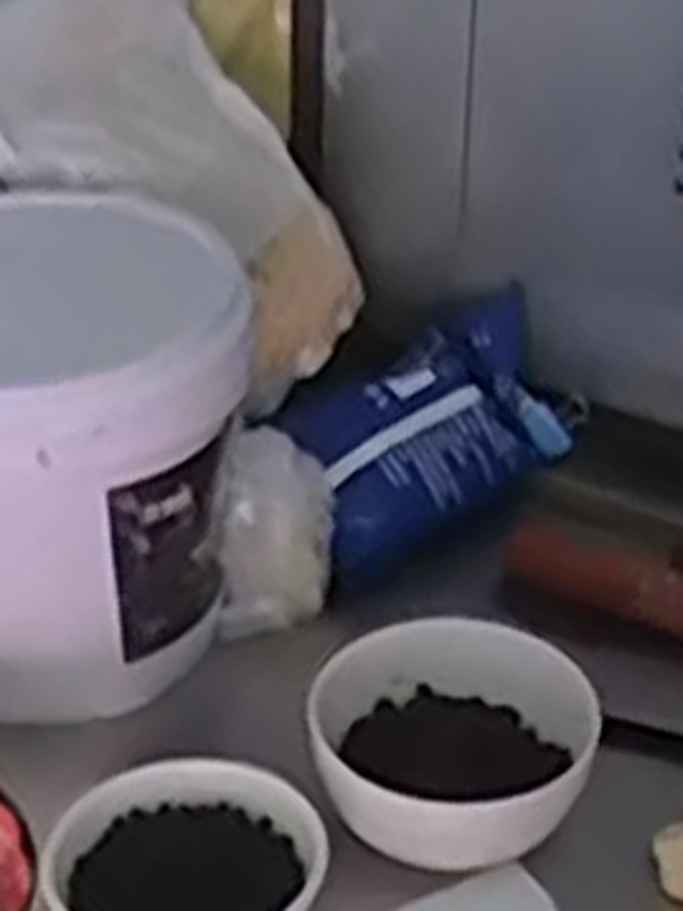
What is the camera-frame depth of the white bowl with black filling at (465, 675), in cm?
79.4
